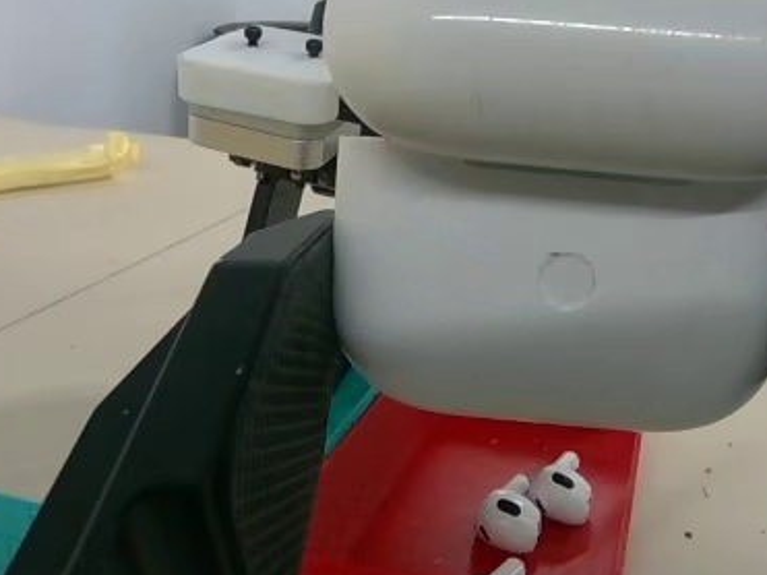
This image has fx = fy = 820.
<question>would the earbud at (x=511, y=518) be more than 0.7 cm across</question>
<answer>Yes.</answer>
